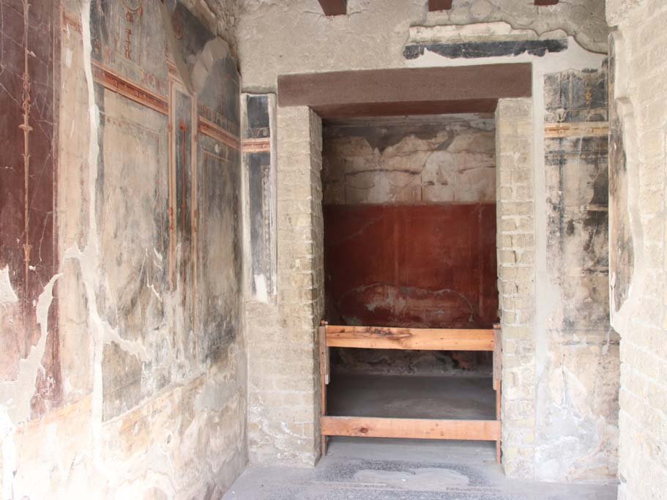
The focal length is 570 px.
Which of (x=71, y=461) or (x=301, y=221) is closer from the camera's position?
(x=71, y=461)

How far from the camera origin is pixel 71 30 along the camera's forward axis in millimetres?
2128

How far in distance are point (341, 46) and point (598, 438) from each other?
10.2 ft

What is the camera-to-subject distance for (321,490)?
11.9ft

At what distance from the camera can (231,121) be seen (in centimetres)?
376

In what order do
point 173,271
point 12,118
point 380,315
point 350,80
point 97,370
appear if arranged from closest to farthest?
1. point 12,118
2. point 97,370
3. point 173,271
4. point 350,80
5. point 380,315

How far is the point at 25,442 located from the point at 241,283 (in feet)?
7.08

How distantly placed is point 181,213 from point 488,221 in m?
3.70

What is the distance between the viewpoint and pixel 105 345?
231cm

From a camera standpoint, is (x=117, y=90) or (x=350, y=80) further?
(x=350, y=80)

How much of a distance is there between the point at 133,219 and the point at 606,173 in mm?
2904

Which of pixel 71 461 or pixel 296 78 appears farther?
pixel 296 78

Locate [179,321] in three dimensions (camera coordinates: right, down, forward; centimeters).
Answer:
(-80, 37, 297)

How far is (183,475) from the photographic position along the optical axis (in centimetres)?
300

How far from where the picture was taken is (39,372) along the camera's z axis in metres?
1.92

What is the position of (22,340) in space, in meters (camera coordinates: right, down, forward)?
(-1.00, 0.29, 1.84)

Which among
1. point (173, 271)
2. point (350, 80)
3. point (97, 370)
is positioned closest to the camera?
point (97, 370)

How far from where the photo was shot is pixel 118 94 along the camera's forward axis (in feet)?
7.99

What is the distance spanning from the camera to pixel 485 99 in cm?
377

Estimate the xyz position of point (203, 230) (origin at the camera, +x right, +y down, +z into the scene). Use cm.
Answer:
(-75, -11, 330)

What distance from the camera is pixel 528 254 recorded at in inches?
146

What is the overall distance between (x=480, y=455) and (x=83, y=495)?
290 cm

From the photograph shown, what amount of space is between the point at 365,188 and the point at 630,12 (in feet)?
12.9
